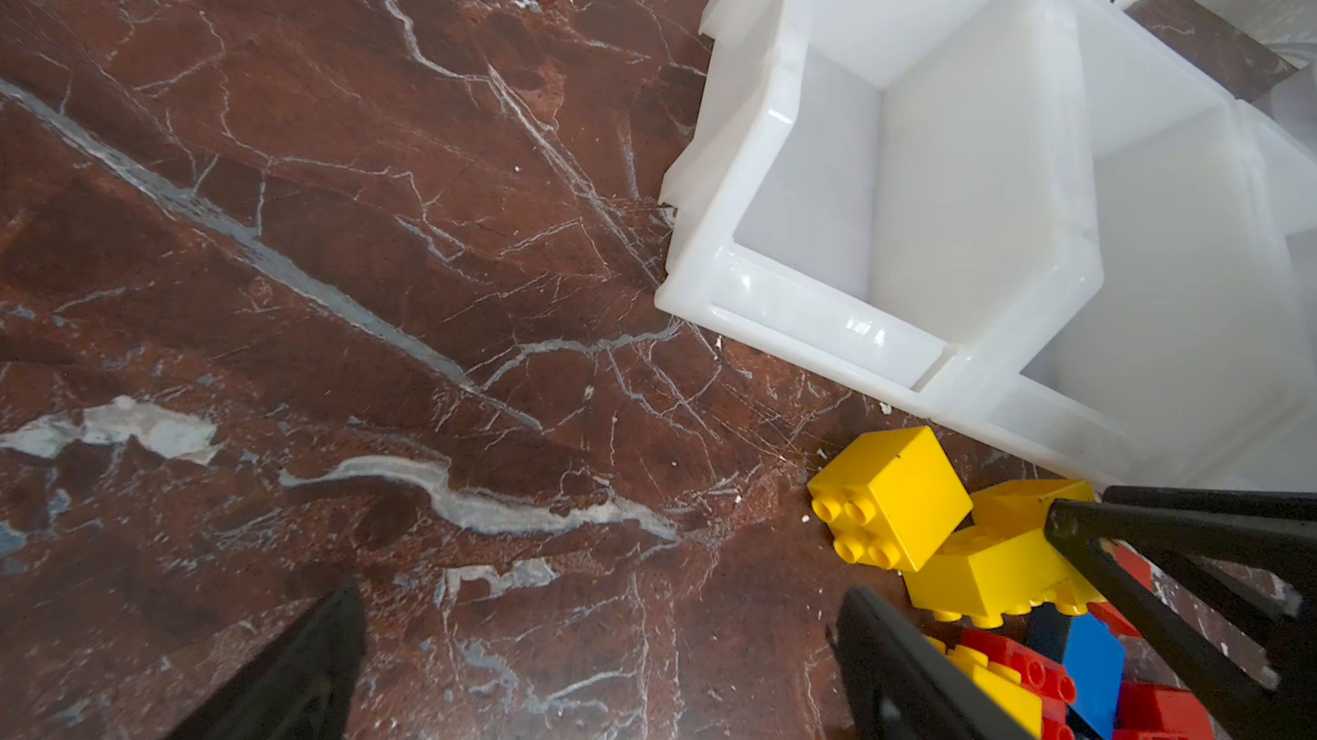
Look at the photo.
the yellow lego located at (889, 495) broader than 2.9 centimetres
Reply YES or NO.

YES.

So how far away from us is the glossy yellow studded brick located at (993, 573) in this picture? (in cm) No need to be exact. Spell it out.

Nineteen centimetres.

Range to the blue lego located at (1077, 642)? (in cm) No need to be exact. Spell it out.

Twenty-two centimetres.

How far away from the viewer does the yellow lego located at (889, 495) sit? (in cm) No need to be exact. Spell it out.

Eighteen centimetres.

